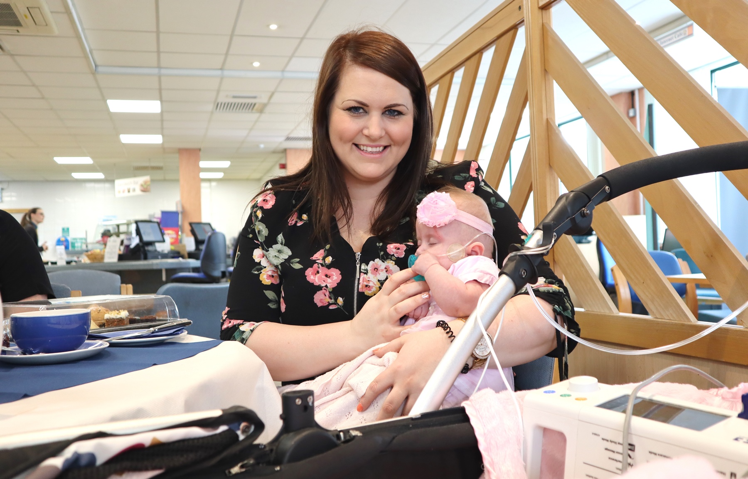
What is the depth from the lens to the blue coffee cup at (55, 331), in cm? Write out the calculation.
Edge pixels: (10, 332), (89, 328)
Real size across the view ~ 13.7 cm
Apparent size = sqrt((89 - 10)**2 + (332 - 328)**2) = 79 px
Focal length ~ 530 px
Distance = focal length * real size / apparent size = 530 * 13.7 / 79 = 91.9 cm
